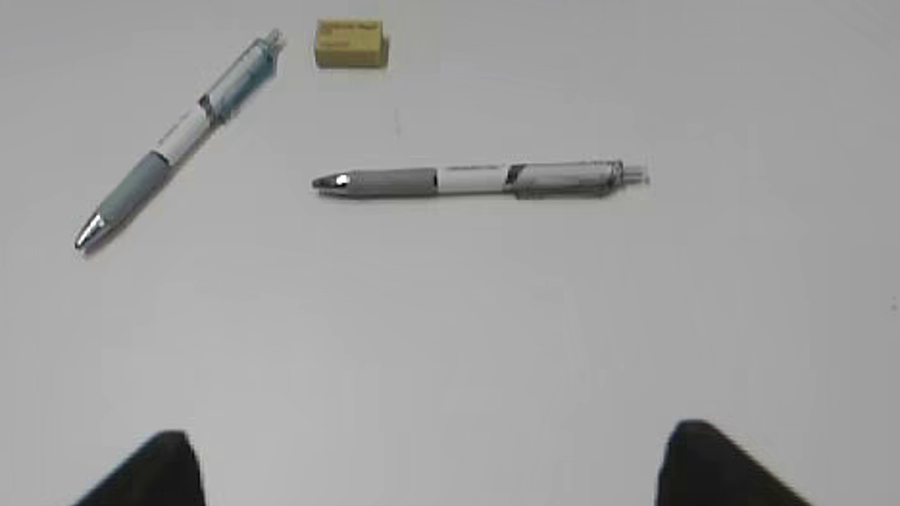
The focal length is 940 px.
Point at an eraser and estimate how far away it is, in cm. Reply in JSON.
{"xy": [349, 45], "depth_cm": 44.7}
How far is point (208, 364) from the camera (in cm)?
37.0
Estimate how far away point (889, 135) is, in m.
0.43
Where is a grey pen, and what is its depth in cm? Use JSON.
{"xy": [254, 68], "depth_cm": 44.5}
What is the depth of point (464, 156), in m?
0.42
